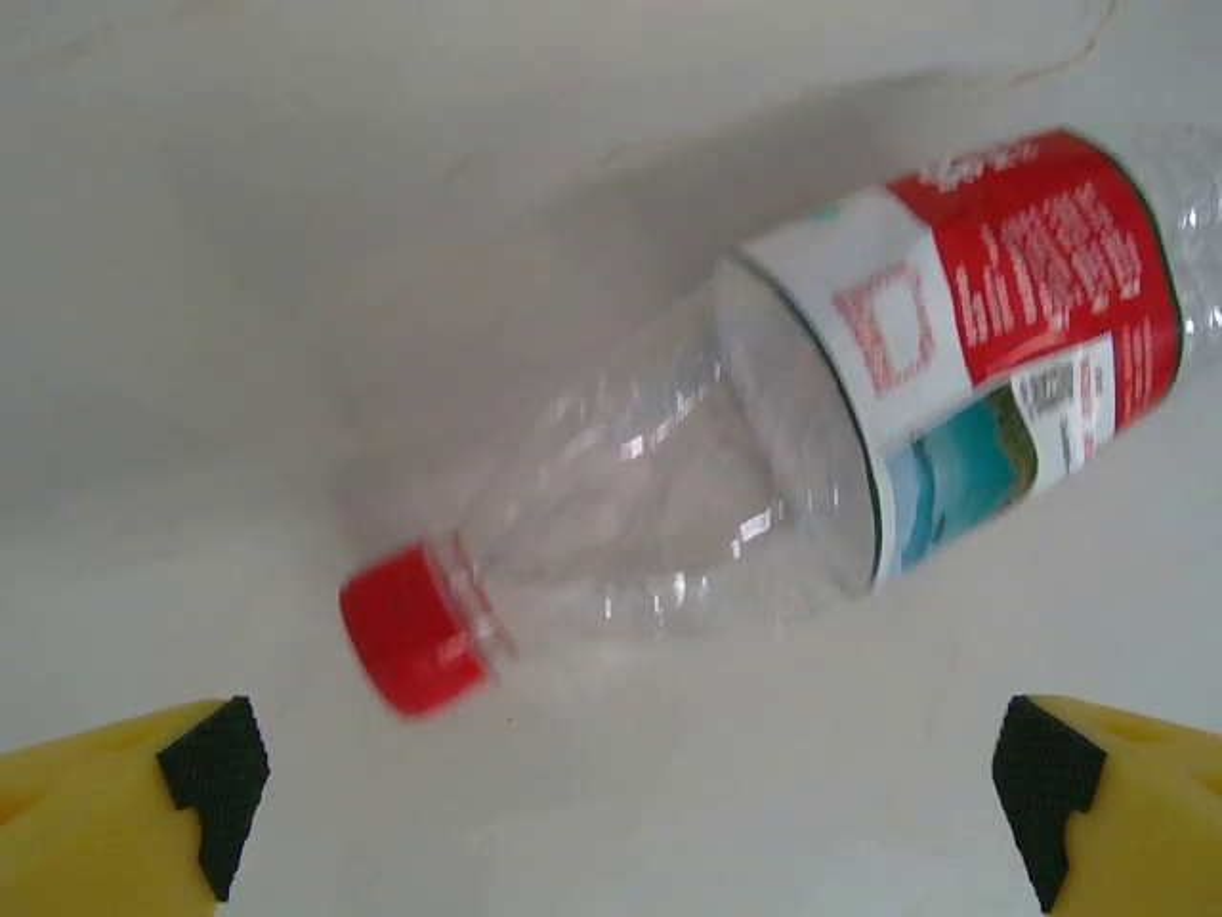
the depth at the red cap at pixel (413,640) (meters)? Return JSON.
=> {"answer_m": 0.132}
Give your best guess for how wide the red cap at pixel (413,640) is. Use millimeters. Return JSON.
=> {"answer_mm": 19}
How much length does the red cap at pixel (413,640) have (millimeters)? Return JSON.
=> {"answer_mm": 28}
